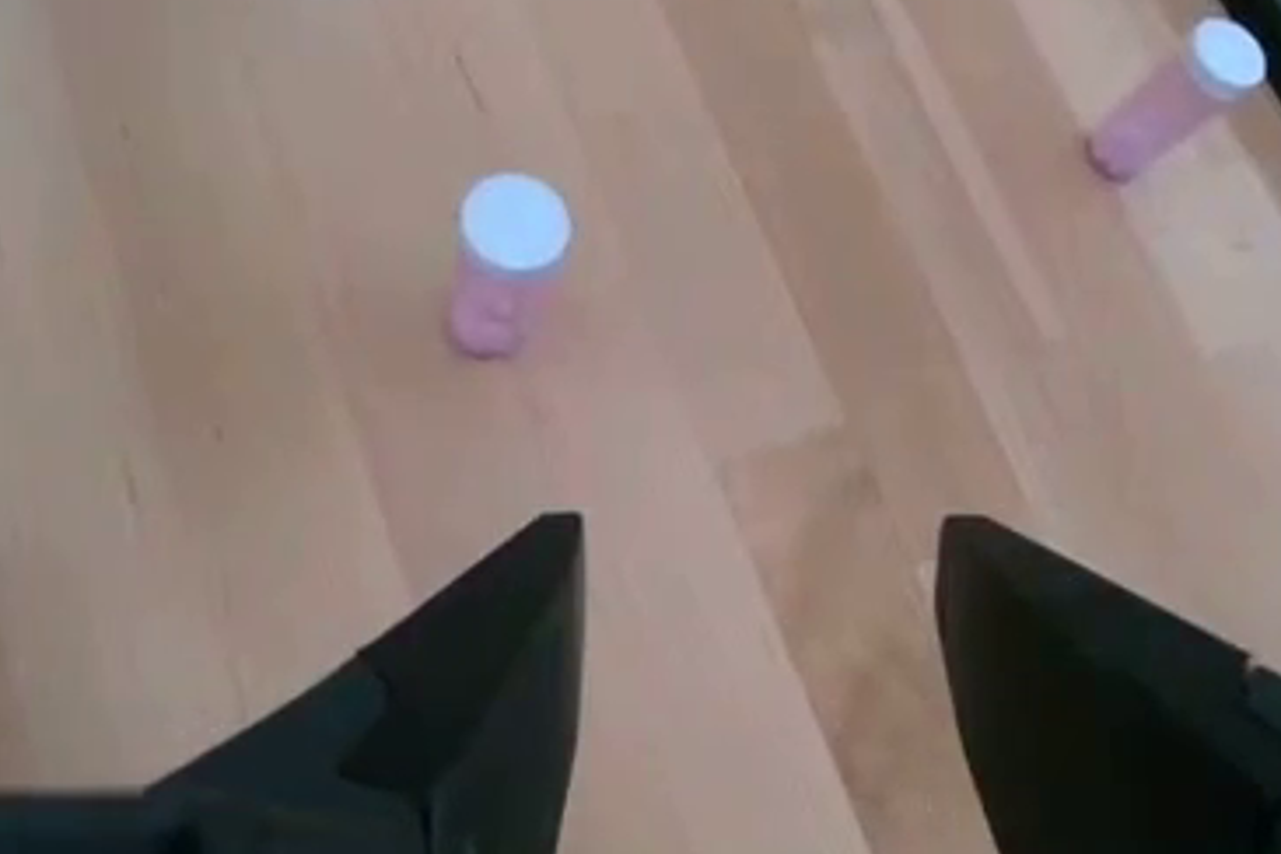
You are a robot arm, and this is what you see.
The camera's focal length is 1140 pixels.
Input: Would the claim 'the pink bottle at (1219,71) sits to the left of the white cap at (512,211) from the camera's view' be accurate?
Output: No.
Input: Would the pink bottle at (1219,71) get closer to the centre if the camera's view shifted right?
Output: Yes.
